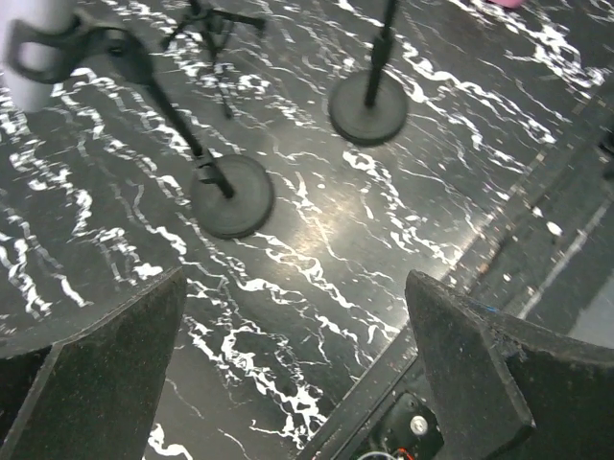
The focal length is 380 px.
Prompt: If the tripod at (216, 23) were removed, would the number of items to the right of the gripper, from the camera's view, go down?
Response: no

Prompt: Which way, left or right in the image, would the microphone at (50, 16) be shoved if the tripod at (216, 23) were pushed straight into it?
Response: left

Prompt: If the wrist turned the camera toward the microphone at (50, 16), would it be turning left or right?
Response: left

